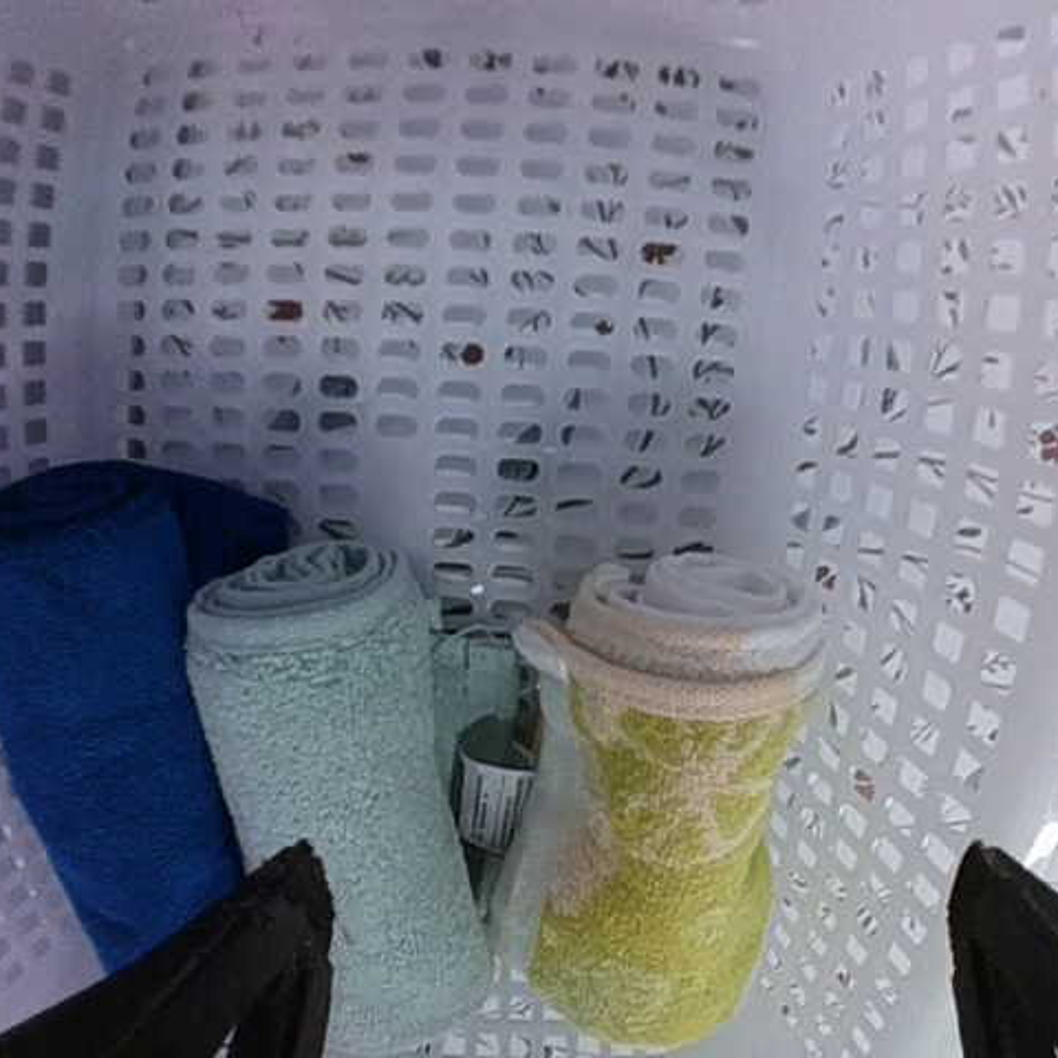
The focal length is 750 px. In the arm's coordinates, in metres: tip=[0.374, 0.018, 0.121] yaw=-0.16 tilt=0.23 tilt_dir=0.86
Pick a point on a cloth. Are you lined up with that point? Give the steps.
Cloth: at (693, 662)
Going straight down, the gripper lands at: (606, 700)
Error right in the image ≈ 0.017 m
Error up in the image ≈ 0.010 m
Image right, in the arm's axes = (cos(yaw), sin(yaw)) = (cos(-0.16), sin(-0.16)) = (0.987, -0.159)
Image up, in the arm's axes = (-sin(yaw), cos(yaw)) = (0.159, 0.987)
Move = error right × image right + error up × image up = 0.017 × (0.987, -0.159) + 0.010 × (0.159, 0.987) = (0.018, 0.007) m
Target = tip + move = (0.374, 0.018) + (0.018, 0.007) = (0.392, 0.025) m
Distance to move = √(0.018² + 0.007²) = 0.019 m
Lined up (within 0.02 m)? 0.019 < 0.02, so yes
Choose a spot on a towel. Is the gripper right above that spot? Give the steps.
Towel: at (80, 563)
Going straight down, the gripper lands at: (606, 700)
Error right in the image ≈ -0.111 m
Error up in the image ≈ 0.034 m
Image right, in the arm's axes = (cos(yaw), sin(yaw)) = (cos(-0.16), sin(-0.16)) = (0.987, -0.159)
Image up, in the arm's axes = (-sin(yaw), cos(yaw)) = (0.159, 0.987)
Move = error right × image right + error up × image up = -0.111 × (0.987, -0.159) + 0.034 × (0.159, 0.987) = (-0.104, 0.051) m
Target = tip + move = (0.374, 0.018) + (-0.104, 0.051) = (0.270, 0.069) m
Distance to move = √((-0.104)² + 0.051²) = 0.116 m
Lined up (within 0.02 m)? 0.116 ≥ 0.02, so no
